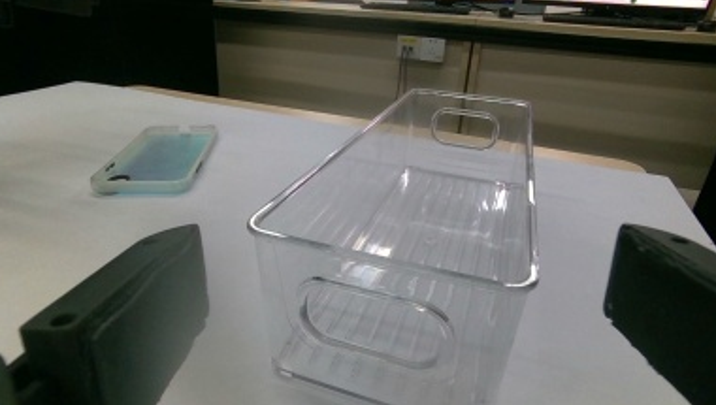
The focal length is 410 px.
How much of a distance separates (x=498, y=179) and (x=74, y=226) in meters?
0.326

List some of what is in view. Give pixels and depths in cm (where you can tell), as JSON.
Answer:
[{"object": "phone case", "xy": [157, 155], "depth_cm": 39.3}, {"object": "bin", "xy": [413, 259]}]

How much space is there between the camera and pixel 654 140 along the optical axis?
1.362m

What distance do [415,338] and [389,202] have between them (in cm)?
14.8

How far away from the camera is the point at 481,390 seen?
14.4cm

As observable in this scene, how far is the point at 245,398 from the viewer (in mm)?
168

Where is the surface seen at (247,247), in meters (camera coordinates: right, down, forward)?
(-0.070, 0.029, 0.263)

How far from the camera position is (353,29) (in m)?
1.163

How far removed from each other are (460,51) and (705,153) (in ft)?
2.914

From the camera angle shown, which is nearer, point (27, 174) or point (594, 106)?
point (27, 174)

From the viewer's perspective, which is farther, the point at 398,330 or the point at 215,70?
the point at 215,70

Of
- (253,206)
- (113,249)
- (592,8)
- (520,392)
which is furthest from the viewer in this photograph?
(592,8)

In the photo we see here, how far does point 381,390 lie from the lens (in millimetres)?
162

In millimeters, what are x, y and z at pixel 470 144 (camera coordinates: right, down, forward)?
(98, -51, 354)

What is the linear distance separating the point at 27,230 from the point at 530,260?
0.310 m

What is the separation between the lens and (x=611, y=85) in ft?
4.379

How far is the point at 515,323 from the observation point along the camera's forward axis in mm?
127

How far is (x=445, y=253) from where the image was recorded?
0.262 meters
